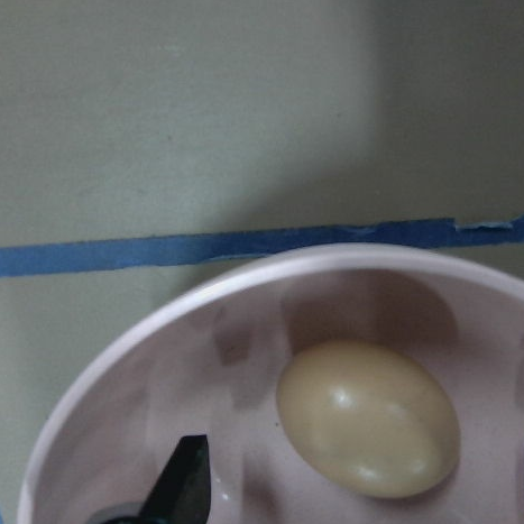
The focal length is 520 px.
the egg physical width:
5.7 cm
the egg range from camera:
14.6 cm
